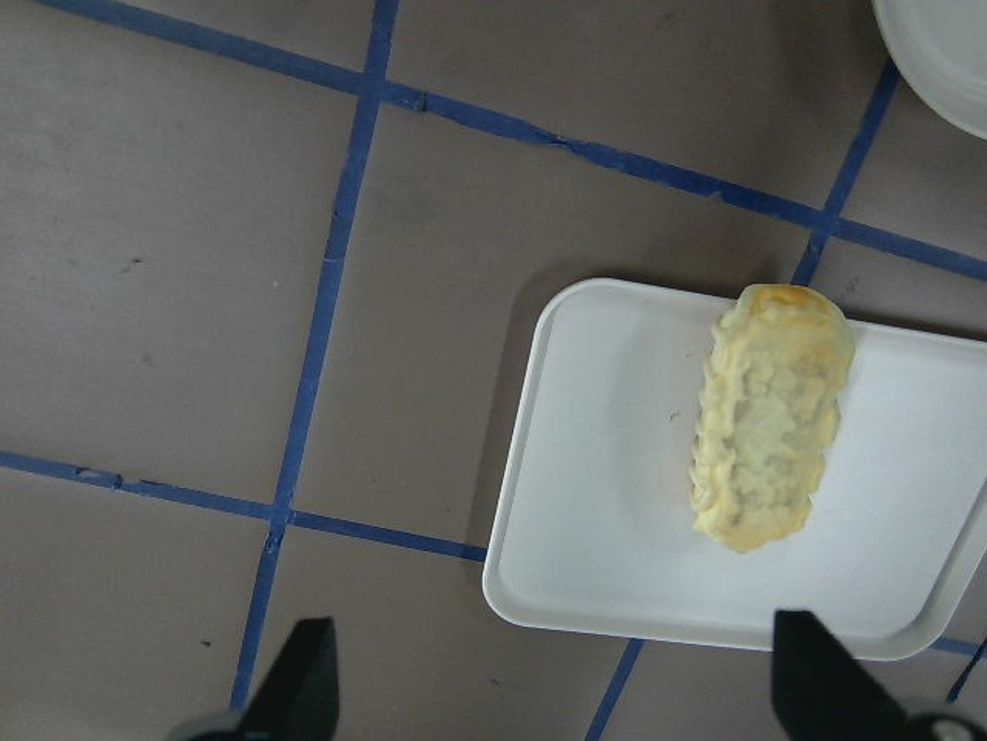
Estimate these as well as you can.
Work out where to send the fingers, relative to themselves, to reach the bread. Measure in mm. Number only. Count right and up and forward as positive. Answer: [120, 38, 185]
